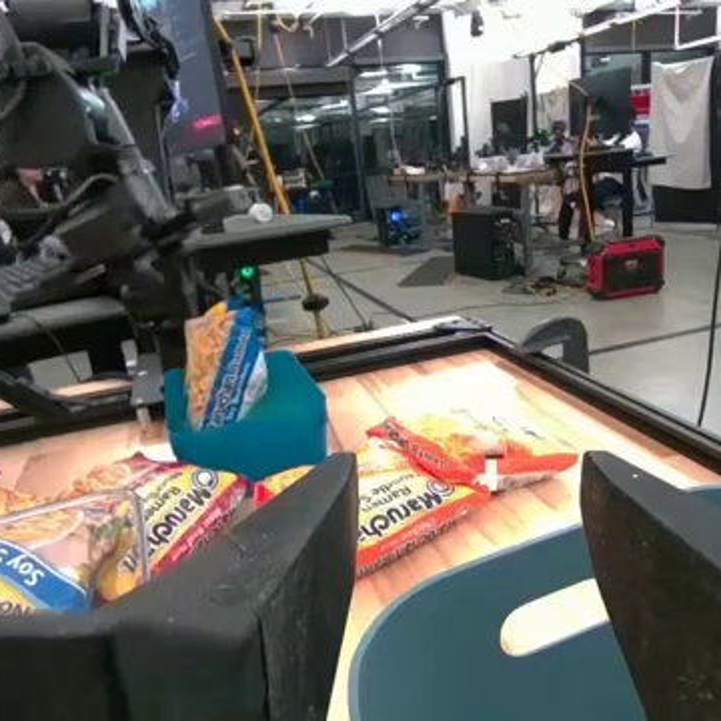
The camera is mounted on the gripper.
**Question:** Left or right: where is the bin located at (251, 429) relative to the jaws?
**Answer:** From what I can see, left.

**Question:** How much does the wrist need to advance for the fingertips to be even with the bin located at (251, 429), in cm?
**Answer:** Close to 34.9 centimeters.

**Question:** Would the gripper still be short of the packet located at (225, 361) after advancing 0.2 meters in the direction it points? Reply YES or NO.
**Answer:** YES.

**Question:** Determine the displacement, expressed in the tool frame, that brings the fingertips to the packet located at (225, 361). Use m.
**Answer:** The fingertips will meet the packet located at (225, 361) after a gripper-frame move of 0.155 meters to the left, 0.113 meters down and 0.359 meters forward.

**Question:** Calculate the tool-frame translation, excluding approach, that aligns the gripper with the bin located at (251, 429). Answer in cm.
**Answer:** Aligning the claw with the bin located at (251, 429) in the gripper's own frame takes 13.8 centimeters to the left and 16.4 centimeters down.

